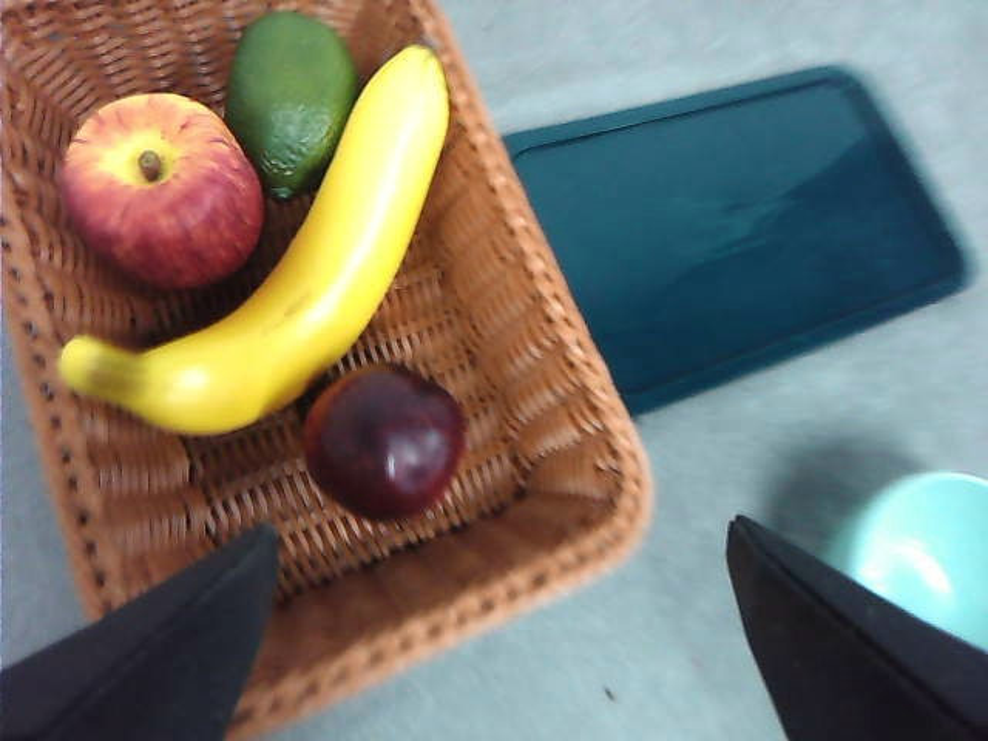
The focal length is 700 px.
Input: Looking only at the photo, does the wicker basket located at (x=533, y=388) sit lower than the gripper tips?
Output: No.
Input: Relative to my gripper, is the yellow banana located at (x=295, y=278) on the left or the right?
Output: Left.
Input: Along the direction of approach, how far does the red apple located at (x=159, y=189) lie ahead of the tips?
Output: Approx. 15.4 cm.
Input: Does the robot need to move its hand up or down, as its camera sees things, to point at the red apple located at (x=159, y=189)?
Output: Up.
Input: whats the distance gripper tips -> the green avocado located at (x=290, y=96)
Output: Approx. 23.7 cm.
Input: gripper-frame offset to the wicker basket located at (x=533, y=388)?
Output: Right 1.1 cm, down 4.1 cm, forward 17.4 cm.
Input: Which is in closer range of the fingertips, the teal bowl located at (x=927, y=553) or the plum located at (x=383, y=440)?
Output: The plum.
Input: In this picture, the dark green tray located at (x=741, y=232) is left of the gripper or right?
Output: Right.
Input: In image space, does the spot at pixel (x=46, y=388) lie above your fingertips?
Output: Yes.
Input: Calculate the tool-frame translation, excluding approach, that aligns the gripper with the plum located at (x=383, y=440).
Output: Left 4.4 cm, down 3.9 cm.
